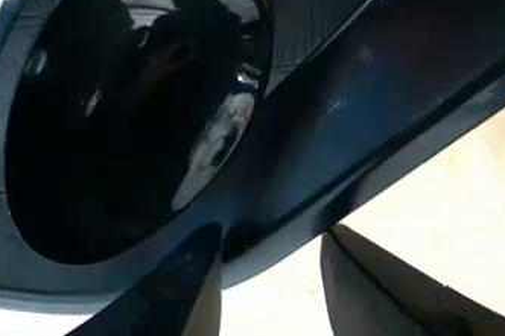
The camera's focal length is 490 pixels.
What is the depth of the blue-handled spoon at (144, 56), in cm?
10.1
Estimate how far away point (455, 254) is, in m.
0.138
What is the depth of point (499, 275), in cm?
14.4
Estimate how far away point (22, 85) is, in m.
0.107
